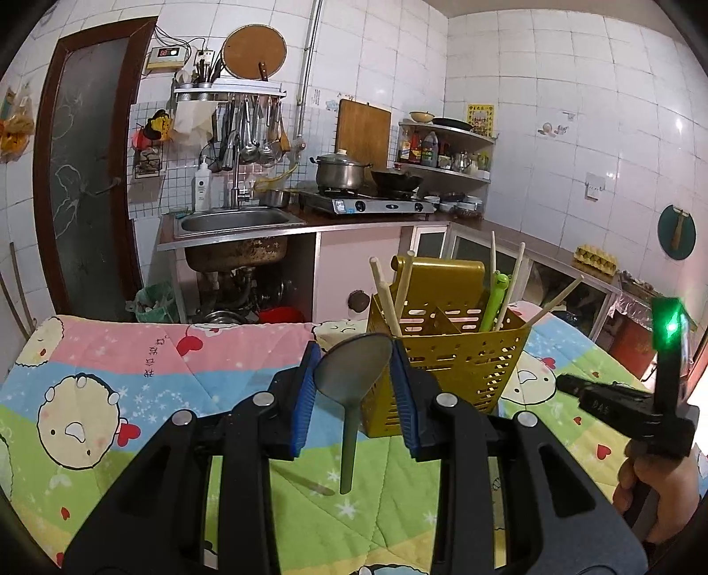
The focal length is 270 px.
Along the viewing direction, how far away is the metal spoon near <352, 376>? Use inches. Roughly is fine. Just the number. 4
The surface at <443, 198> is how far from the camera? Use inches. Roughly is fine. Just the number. 80
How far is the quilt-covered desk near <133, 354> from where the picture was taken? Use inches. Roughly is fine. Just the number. 11
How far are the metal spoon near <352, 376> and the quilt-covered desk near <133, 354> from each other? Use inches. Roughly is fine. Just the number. 14
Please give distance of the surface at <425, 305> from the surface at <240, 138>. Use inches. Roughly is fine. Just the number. 50
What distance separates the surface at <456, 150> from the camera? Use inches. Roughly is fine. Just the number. 73
